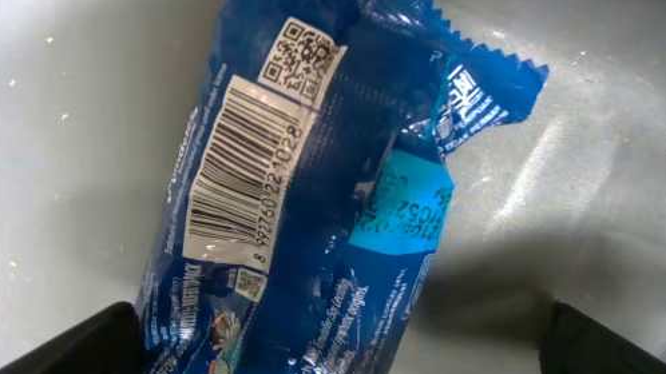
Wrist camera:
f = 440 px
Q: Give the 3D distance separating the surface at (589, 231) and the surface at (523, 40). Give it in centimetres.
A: roughly 4.5cm
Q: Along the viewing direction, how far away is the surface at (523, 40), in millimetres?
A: roughly 95mm
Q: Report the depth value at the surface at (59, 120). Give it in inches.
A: roughly 4.4in
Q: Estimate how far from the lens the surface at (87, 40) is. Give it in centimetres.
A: roughly 10.7cm
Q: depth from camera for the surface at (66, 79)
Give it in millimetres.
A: roughly 109mm
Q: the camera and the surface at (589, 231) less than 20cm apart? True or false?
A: true
